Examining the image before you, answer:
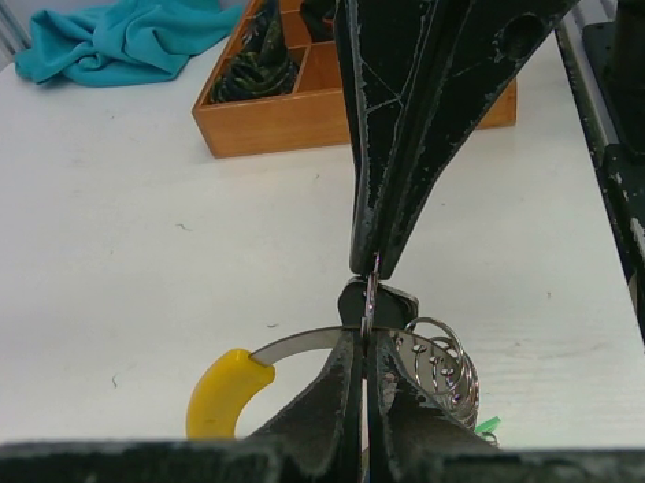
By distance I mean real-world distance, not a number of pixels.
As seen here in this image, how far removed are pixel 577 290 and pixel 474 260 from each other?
64 millimetres

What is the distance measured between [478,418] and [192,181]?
0.314 m

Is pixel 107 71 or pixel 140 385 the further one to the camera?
pixel 107 71

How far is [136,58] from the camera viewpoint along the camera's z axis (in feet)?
2.017

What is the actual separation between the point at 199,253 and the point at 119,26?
0.368 m

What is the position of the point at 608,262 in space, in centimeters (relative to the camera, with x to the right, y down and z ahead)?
(17.0, 1.2, 30.3)

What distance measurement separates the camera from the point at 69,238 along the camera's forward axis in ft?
1.486

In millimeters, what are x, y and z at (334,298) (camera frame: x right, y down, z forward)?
(8, 36, 337)

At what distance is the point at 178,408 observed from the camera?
30.9 cm

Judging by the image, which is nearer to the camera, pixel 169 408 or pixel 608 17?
pixel 169 408

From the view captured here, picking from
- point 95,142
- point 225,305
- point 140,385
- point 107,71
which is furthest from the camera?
point 107,71

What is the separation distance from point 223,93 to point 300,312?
0.733 feet

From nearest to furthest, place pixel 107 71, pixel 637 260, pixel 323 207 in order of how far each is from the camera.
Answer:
pixel 637 260 → pixel 323 207 → pixel 107 71

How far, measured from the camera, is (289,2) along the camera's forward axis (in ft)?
1.966

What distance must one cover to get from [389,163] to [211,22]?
2.001 ft

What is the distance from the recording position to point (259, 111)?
44.1cm

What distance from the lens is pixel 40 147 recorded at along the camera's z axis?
0.579 meters

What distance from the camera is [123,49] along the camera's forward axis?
628mm

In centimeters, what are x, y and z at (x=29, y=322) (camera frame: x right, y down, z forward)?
(-20.6, 5.8, 39.2)

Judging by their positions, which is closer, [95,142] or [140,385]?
[140,385]

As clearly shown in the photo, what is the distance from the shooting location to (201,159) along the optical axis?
48.9 cm

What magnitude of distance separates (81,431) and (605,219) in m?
0.343

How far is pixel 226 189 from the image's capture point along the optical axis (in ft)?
1.470
